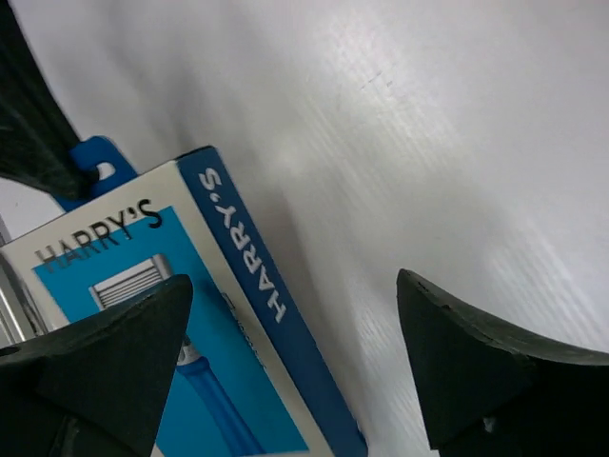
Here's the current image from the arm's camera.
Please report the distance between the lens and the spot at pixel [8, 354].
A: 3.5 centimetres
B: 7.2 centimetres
B: 7.2 centimetres

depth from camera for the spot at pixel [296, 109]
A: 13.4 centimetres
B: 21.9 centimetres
B: 21.9 centimetres

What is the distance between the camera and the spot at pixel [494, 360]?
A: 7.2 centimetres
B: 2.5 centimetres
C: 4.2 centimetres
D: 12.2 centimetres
A: 7.2 centimetres

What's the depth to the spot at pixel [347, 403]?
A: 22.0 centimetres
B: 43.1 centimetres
A: 22.0 centimetres

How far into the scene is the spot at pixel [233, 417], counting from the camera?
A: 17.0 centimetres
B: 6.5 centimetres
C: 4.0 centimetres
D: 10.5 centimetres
A: 17.0 centimetres

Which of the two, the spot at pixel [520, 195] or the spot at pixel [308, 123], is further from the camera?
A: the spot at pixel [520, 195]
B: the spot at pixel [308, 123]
B: the spot at pixel [308, 123]

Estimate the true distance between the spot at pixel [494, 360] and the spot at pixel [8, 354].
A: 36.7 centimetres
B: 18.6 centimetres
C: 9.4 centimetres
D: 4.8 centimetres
C: 9.4 centimetres

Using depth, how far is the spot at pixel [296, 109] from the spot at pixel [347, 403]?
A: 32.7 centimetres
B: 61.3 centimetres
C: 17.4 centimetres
C: 17.4 centimetres

